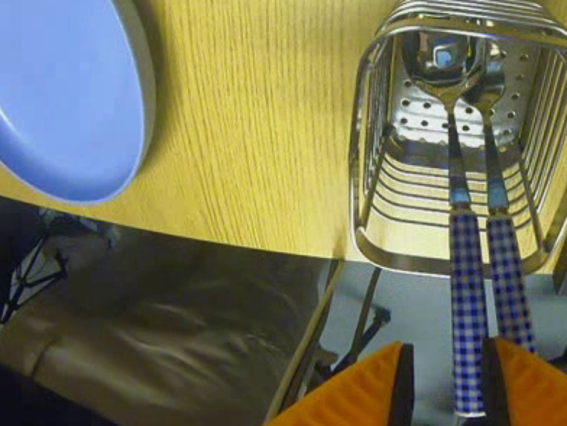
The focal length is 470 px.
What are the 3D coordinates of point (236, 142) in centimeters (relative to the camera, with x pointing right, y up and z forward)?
(-3.0, 4.8, 29.2)

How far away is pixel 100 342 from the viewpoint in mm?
427

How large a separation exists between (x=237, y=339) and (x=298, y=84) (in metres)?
0.324

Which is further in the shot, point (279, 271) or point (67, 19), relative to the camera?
point (279, 271)

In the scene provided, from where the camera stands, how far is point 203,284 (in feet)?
1.756

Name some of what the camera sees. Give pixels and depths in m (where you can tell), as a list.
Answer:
- wire cutlery holder (475, 131)
- blue plate (48, 65): 0.299 m

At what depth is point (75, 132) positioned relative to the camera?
1.078 ft

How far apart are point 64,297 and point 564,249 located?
1.625 ft

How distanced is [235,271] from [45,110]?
1.013 ft

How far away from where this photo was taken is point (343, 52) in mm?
232

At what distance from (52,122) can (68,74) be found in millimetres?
52

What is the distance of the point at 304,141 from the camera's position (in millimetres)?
276

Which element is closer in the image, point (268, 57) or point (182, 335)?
point (268, 57)

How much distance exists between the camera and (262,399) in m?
0.430

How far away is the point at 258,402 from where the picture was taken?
1.396ft

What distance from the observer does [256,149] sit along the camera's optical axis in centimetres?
29.2

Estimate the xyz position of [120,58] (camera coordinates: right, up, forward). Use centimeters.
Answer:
(-10.9, 10.3, 27.3)

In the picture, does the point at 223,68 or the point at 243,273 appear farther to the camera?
the point at 243,273
